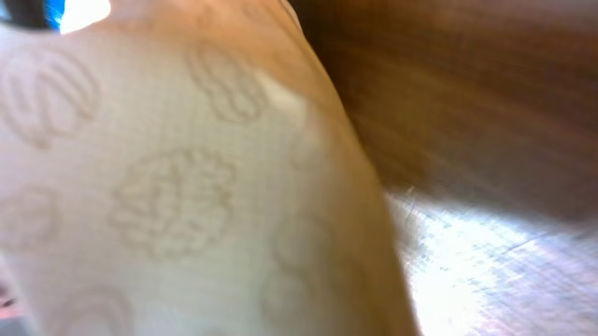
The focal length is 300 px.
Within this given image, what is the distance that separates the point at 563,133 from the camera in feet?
0.199

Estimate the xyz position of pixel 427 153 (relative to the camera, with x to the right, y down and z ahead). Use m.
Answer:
(0.037, -0.004, 0.085)

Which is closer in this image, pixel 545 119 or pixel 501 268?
pixel 545 119

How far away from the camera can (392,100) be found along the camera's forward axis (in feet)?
0.279

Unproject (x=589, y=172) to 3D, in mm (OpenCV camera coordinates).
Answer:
(59, 1, 61)

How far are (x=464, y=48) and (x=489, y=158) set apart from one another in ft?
0.088

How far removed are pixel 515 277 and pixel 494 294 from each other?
1.1cm

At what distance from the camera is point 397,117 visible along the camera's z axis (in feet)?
0.284

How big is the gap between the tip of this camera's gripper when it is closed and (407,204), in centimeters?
4.3

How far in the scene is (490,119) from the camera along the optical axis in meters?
0.069

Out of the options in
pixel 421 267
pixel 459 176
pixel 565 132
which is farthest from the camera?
pixel 421 267

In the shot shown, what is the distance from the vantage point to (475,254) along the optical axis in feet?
0.293

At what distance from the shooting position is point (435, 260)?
10.2 cm

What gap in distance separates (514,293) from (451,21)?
77 millimetres

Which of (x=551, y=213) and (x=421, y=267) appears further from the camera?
(x=421, y=267)

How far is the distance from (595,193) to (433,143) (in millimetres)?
34

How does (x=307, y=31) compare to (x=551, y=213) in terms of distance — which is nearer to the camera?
(x=551, y=213)

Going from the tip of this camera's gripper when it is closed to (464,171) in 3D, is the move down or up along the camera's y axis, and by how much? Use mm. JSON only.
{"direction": "up", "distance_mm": 34}

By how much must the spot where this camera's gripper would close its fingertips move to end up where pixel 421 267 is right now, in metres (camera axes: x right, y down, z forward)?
(0.045, 0.001, 0.013)

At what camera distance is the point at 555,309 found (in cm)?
8.0

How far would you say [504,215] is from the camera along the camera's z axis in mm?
77

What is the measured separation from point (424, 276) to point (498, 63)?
0.077 m

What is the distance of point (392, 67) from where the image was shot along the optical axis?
0.081 metres

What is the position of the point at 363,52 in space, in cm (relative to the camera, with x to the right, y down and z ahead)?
(1.9, -3.2, 8.5)

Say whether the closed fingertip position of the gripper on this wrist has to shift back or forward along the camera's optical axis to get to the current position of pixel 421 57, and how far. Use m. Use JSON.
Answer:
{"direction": "back", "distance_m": 0.021}

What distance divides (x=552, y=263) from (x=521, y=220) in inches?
0.51

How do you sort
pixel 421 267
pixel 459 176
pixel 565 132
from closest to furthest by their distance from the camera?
pixel 565 132
pixel 459 176
pixel 421 267
